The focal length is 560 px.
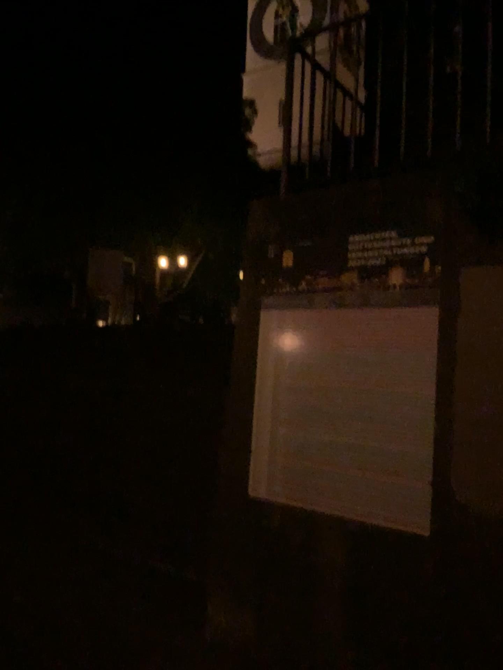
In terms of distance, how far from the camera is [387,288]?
2.46 m

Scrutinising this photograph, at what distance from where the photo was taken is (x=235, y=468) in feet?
9.48

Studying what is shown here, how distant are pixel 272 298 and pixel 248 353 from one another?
1.02 feet

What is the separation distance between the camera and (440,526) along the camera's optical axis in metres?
2.23

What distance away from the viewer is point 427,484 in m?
2.28

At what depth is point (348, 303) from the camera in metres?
2.57

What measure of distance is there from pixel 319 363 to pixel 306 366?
72 mm

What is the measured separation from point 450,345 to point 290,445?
0.89 metres

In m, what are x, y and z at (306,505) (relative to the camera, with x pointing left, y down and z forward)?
(-0.26, 0.82, 2.61)

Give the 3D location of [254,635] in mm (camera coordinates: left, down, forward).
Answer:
(-17, 1487, 2717)

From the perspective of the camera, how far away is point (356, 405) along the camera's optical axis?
250 cm

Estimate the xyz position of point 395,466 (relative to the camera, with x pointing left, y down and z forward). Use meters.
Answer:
(-0.61, 0.58, 2.37)

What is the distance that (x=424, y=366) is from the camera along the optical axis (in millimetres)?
2332

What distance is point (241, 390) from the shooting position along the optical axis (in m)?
2.91

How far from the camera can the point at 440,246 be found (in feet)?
7.68
